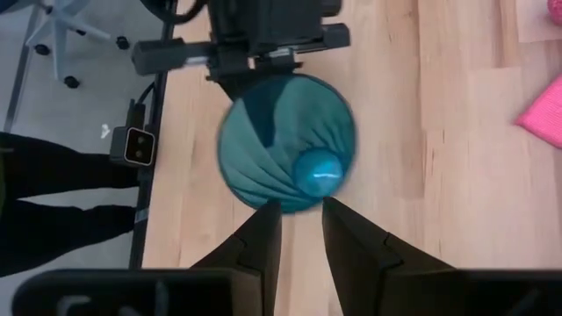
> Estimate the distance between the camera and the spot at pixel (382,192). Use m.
0.299 m
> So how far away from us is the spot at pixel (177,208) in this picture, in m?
0.363 m
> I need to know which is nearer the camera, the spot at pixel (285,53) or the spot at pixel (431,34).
the spot at pixel (285,53)
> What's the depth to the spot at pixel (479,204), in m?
0.272 m
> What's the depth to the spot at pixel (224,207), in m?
0.346 m
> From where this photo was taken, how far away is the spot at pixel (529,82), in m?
0.280 m
